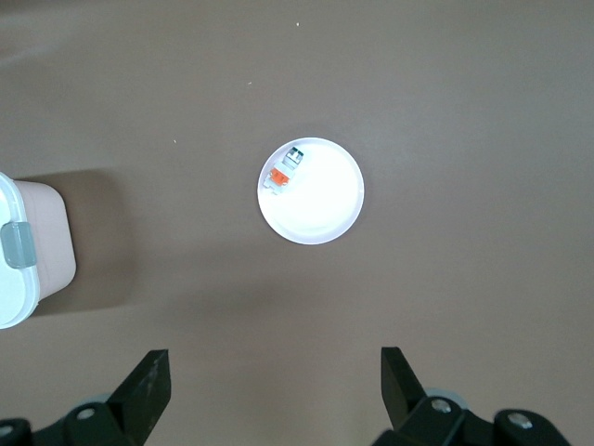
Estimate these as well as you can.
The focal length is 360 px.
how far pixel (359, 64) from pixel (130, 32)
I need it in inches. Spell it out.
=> Sixteen inches.
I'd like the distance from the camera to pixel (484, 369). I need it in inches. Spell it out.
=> Twenty-six inches.
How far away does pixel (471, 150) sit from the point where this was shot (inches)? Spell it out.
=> Twenty-five inches.
